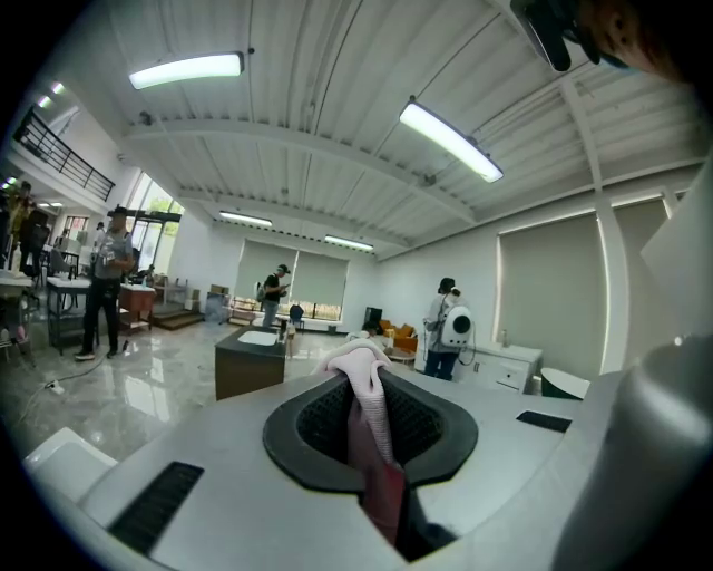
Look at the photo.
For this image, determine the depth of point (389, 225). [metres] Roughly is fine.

About 3.61 metres

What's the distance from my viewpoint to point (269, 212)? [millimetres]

About 3024 millimetres

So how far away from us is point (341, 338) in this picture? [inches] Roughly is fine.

About 191 inches

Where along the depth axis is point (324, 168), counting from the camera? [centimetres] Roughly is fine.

About 206 centimetres

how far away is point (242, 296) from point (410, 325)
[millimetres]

About 4448 millimetres

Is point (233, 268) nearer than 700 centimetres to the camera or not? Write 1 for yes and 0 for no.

1

